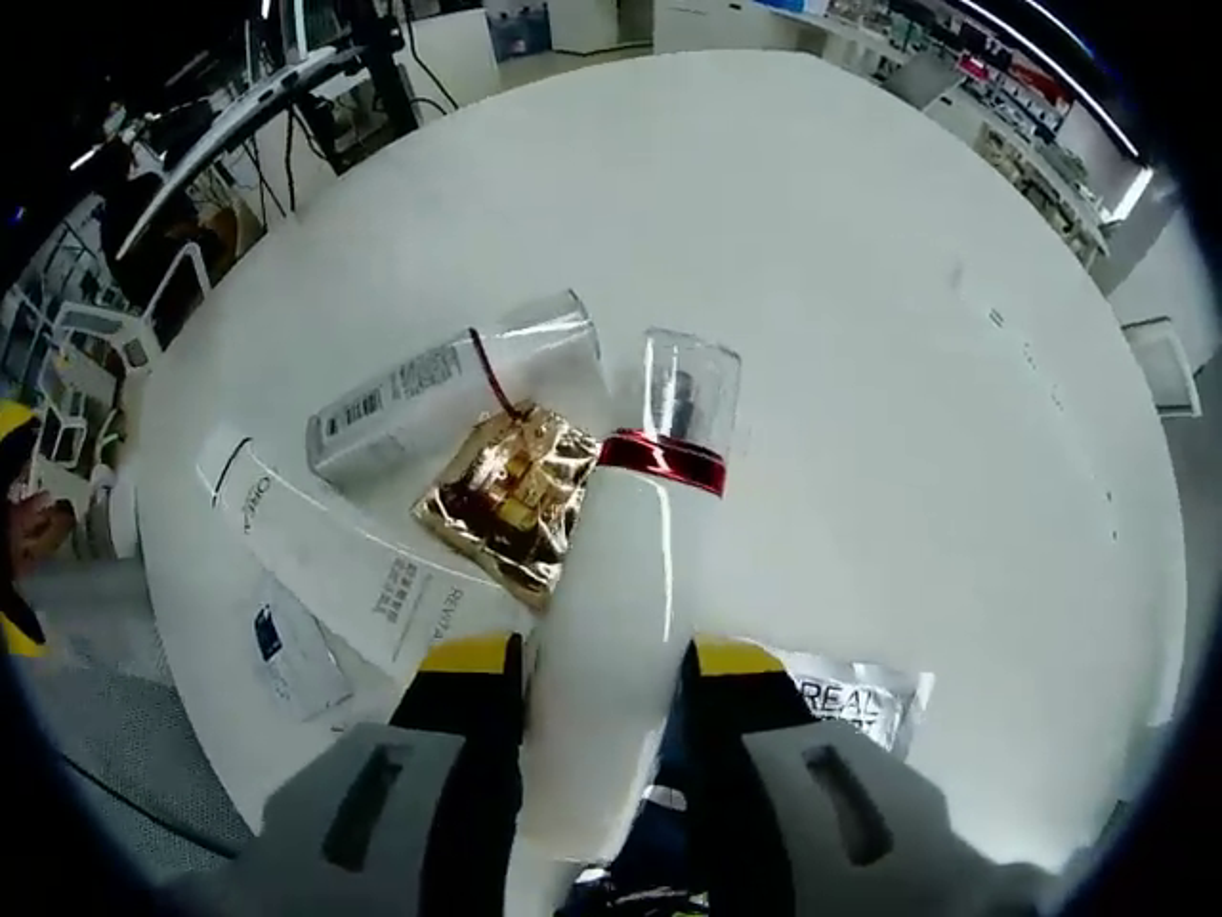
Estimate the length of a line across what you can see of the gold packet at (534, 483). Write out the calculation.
True size: about 6.1 cm
Edge pixels: (475, 561), (577, 428)
Size in the image = sqrt((577 - 475)^2 + (561 - 428)^2) = 168 px
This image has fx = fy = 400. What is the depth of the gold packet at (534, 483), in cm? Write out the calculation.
Distance from the camera = focal length * true size / size in the image = 400 * 6.1 / 168 = 14.5 cm
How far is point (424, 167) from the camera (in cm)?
22.4
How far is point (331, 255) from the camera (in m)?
0.20
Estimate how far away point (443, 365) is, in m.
0.13
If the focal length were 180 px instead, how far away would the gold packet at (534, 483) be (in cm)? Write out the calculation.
Distance from the camera = focal length * true size / size in the image = 180 * 6.1 / 168 = 6.5 cm
